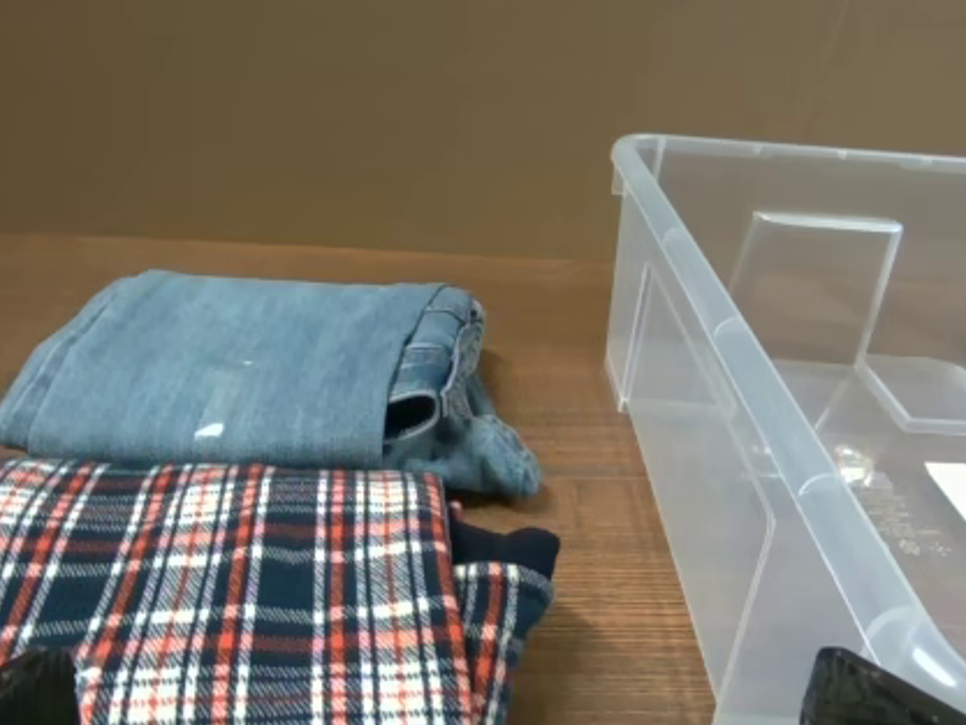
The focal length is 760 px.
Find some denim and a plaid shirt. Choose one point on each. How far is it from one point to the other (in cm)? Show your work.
Denim: at (297, 374), depth ≈ 36.3 cm
Plaid shirt: at (246, 591), depth ≈ 25.4 cm
Offset in the image plane ≈ 8.0 cm
Depth offset = 36.3 - 25.4 = 10.9 cm
Distance = √(offset in the image plane² + depth offset²) = √(8.0² + 10.9²) = 13.5 cm
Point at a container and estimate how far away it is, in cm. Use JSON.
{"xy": [886, 309], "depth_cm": 47.7}
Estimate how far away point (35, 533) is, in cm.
27.4
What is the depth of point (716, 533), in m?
0.282
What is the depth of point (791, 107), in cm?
55.1
